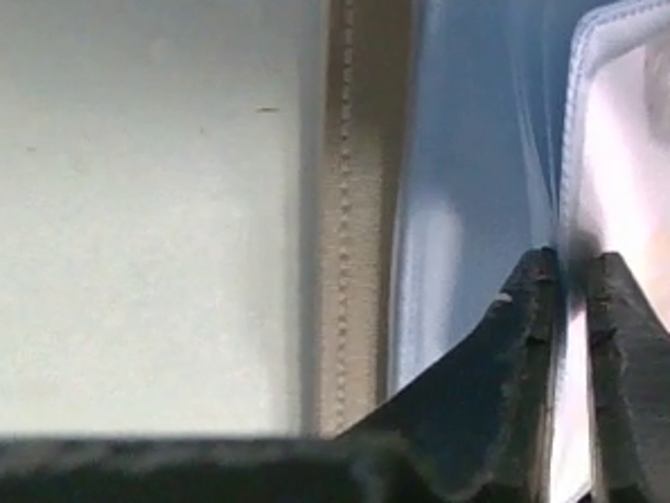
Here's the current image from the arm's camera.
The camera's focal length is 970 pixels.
**How far from the camera would you say the spot at pixel column 301, row 1 is in inches?**
About 5.3 inches.

**How far from the camera would you say the spot at pixel column 592, row 350 is in inches?**
About 4.0 inches.

**How far from the camera would you say the spot at pixel column 650, row 368 is in inches?**
About 3.7 inches.

**How far from the camera would you say the spot at pixel column 50, row 152 is in inches?**
About 5.5 inches.

